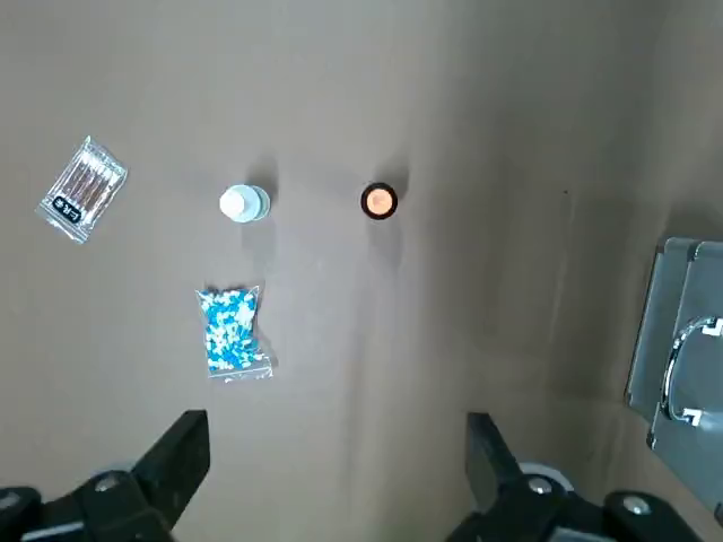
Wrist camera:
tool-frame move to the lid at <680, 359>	right: 12.9 inches / down: 2.7 inches / forward: 11.3 inches
